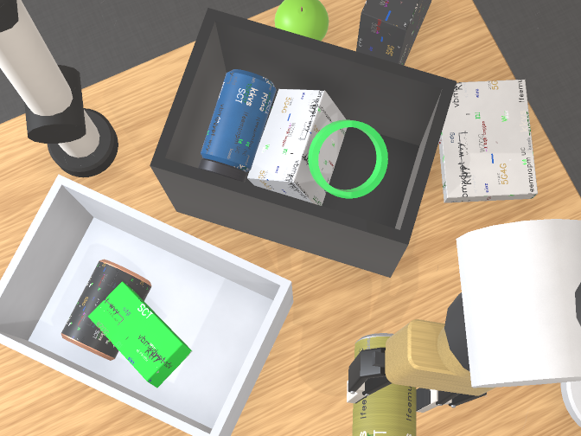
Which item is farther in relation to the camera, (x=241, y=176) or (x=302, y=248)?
(x=302, y=248)

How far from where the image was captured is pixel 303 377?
1.20 meters

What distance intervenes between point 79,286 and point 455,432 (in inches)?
20.60

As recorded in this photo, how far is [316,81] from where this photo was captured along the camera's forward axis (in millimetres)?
1155

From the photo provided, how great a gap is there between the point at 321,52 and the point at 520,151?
336mm

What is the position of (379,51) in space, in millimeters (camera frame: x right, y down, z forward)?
(110, -205, 1139)

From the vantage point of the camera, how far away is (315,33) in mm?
1247

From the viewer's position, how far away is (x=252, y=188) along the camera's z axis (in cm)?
102.7

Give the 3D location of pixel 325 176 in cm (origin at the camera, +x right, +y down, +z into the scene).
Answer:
(4.3, -5.0, 113.6)

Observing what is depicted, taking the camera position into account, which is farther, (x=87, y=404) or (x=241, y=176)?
(x=87, y=404)

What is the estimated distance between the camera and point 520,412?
118.1 centimetres

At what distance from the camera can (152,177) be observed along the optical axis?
126.0 cm

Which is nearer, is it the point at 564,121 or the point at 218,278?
the point at 218,278

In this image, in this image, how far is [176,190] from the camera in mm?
1118

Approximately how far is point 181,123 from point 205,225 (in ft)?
0.70

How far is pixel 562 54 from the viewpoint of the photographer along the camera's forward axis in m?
2.23

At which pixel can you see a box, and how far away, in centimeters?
[294, 143], 109.8 centimeters

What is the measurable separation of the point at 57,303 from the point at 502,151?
62.2cm

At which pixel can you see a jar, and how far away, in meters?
(237,125), 1.076 meters
